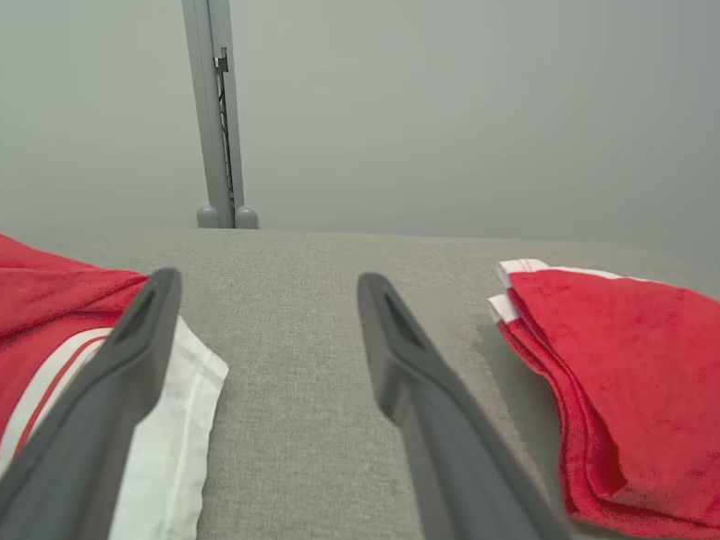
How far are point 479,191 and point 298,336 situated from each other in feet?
1.678

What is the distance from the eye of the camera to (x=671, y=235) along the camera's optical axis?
2.585ft

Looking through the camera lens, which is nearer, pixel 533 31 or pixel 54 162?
pixel 533 31

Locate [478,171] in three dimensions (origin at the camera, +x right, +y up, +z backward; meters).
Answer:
(0.176, 0.152, -0.729)

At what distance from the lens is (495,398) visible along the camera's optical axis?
0.958 feet

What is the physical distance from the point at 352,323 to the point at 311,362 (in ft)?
0.169

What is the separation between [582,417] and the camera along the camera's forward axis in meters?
0.237

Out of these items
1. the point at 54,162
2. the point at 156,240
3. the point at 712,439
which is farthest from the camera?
the point at 54,162

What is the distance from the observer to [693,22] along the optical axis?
0.616 metres

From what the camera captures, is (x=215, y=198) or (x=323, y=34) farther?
(x=215, y=198)

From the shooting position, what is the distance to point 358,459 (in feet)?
0.815

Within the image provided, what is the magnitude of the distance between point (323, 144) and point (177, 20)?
27.5 centimetres

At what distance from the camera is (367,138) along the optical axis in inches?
27.50

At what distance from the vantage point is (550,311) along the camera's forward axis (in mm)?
282

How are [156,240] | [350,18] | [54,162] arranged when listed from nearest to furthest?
[156,240]
[350,18]
[54,162]

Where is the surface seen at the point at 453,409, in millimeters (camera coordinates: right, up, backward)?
(15, -22, -77)

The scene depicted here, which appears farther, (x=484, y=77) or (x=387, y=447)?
(x=484, y=77)

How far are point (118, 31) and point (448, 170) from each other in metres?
0.537

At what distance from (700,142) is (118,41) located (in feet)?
2.772

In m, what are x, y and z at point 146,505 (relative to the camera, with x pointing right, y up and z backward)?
(-0.094, -0.105, -0.189)

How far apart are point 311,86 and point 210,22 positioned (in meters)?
0.169

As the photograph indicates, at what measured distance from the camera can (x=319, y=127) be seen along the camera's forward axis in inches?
27.07

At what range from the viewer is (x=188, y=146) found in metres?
0.704
